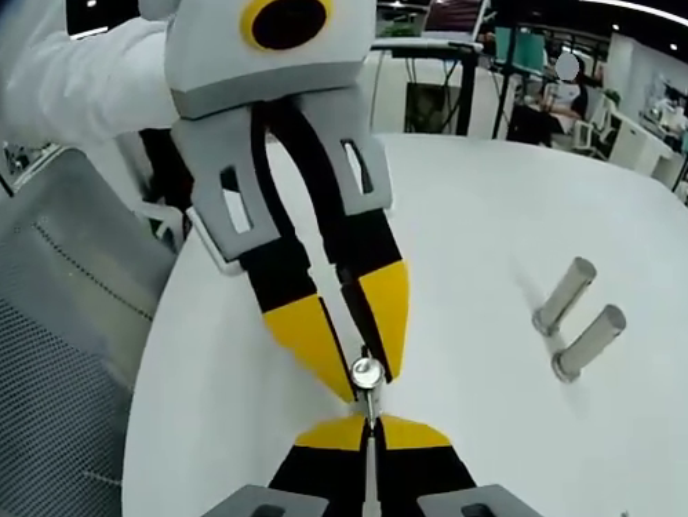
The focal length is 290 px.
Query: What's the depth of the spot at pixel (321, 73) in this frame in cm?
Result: 9.9
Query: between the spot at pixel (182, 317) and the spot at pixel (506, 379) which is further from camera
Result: spot at pixel (182, 317)
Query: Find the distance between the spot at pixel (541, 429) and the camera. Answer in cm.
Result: 12.8
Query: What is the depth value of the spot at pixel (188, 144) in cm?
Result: 9.5
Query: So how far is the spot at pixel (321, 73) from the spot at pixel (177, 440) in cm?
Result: 21.0
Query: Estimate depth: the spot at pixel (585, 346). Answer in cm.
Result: 13.1
